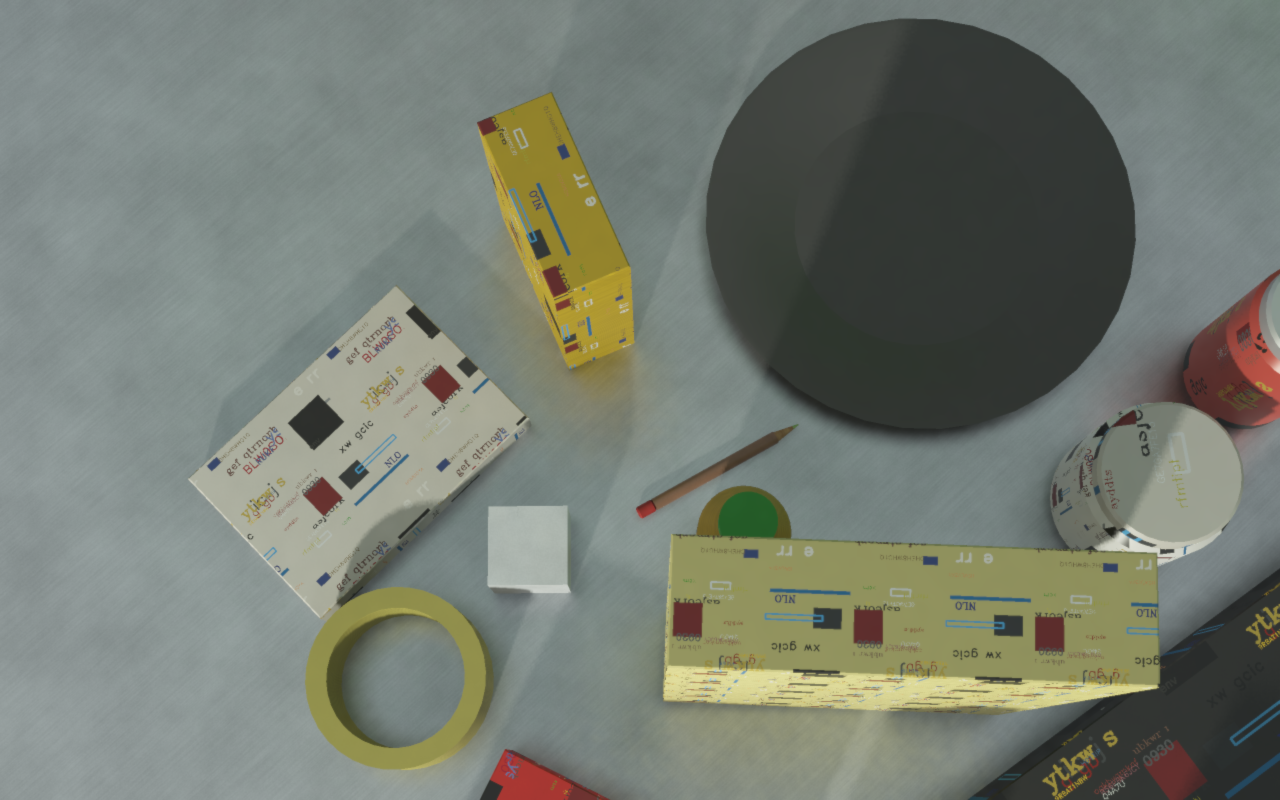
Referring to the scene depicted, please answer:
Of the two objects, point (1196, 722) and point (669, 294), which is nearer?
point (1196, 722)

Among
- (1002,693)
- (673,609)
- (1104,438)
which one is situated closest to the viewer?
(673,609)

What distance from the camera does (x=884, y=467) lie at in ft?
3.378

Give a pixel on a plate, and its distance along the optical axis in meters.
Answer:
(920, 223), 1.056 meters

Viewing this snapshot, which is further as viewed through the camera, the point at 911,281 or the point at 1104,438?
the point at 911,281

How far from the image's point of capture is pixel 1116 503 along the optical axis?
919 millimetres

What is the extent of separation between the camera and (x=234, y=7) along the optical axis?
1.094 m

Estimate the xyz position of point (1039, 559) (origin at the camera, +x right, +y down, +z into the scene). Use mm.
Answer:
(157, 62, 686)

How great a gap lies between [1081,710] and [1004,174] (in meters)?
0.322

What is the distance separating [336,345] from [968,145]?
399 mm

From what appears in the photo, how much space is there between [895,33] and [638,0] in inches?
6.33

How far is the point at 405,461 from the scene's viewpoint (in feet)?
3.308

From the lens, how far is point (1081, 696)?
0.764 metres

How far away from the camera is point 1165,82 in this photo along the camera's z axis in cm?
107.8

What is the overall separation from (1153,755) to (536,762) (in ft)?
1.106

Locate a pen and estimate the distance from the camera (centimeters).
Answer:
(712, 472), 102.2 centimeters

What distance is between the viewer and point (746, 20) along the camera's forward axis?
108.9 cm

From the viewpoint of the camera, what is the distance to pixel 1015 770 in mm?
968

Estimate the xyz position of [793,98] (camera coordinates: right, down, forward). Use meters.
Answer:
(0.093, -0.183, 1.062)
